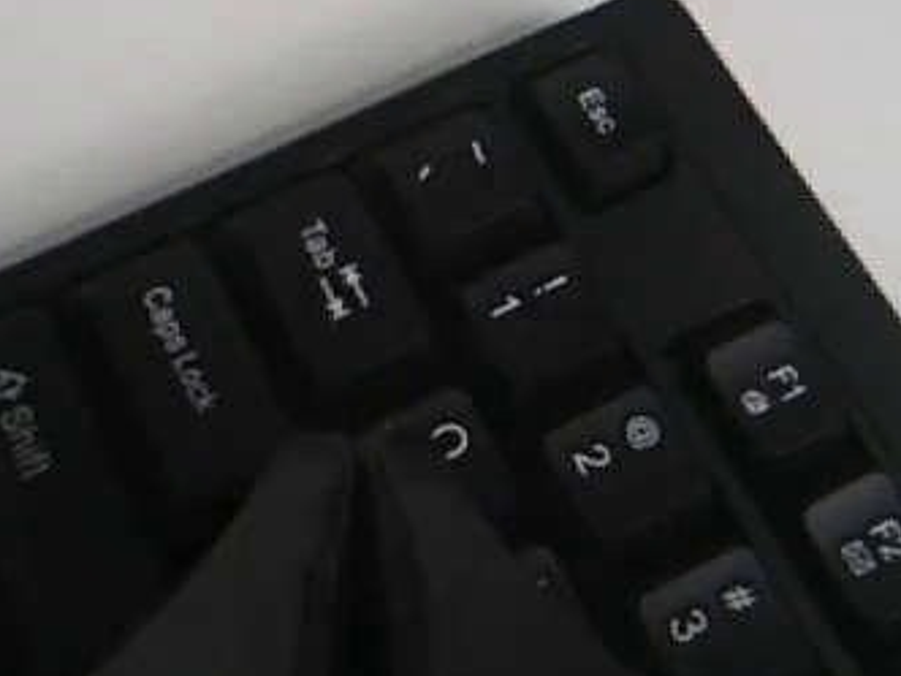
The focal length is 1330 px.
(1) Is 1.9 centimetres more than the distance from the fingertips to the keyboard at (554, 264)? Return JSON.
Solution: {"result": false}
